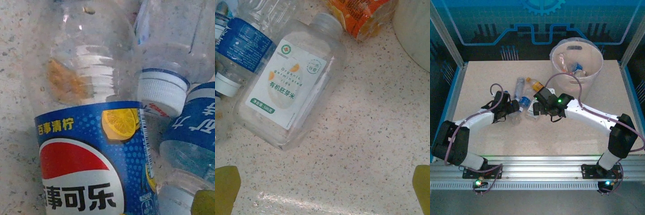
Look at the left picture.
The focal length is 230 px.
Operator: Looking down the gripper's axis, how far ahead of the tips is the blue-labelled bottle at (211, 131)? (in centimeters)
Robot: Approximately 3.7 cm.
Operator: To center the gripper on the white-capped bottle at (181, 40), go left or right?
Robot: I'm going with right.
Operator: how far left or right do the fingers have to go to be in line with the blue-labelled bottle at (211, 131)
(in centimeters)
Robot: I'd say 6.9 cm right.
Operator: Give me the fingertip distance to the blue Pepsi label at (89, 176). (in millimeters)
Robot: About 11 mm from the blue Pepsi label at (89, 176).
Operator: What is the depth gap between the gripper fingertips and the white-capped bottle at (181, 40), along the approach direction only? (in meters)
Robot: 0.078 m ahead.
